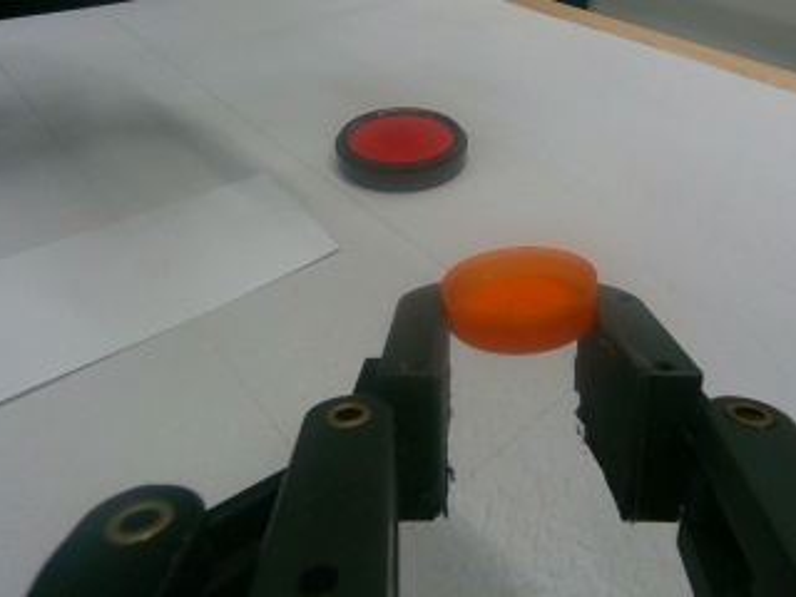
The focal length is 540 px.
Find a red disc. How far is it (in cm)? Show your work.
Pixel: (401, 148)
Endpoints: (337, 149), (463, 149)
Size in the image = 463 - 337 = 126 px
Physical size ≈ 6.5 cm
Depth = focal length × physical size / size in the image = 540 × 6.5 / 126 = 27.9 cm
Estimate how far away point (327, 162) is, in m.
0.288
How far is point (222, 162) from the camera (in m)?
0.286
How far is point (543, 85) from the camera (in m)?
0.364
